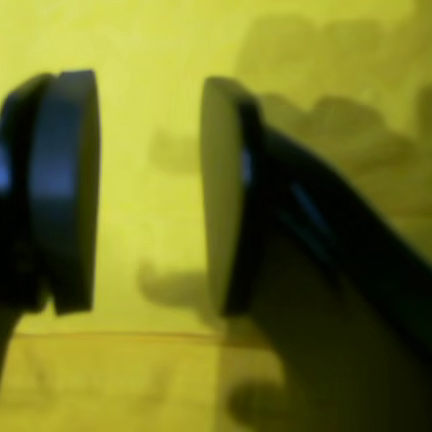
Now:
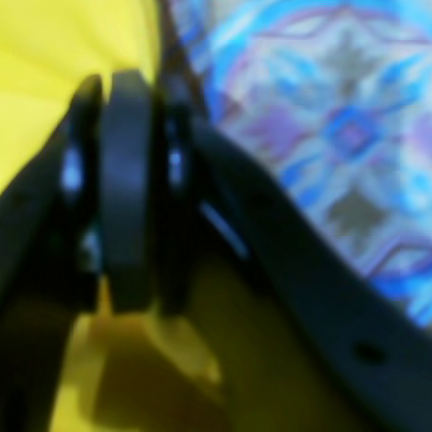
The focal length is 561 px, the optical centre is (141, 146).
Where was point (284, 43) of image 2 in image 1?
out of view
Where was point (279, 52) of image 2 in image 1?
out of view
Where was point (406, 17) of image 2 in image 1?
out of view
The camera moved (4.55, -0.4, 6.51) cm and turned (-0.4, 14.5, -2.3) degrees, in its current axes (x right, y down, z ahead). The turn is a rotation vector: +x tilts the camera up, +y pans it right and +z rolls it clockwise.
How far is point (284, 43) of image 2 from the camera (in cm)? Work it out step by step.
In image 1: out of view, so can't triangulate
Estimated depth ~ 16.3 cm
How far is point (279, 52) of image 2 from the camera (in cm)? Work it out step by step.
In image 1: out of view, so can't triangulate
Estimated depth ~ 16.3 cm
